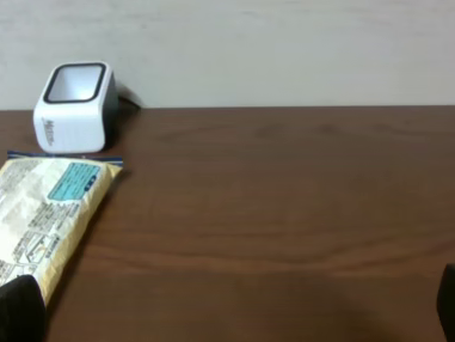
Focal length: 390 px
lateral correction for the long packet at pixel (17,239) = Left
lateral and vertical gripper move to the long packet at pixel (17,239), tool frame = Left 7.1 inches, down 4.6 inches
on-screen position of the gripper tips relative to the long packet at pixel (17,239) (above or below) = Below
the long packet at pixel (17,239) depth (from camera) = 12.6 inches
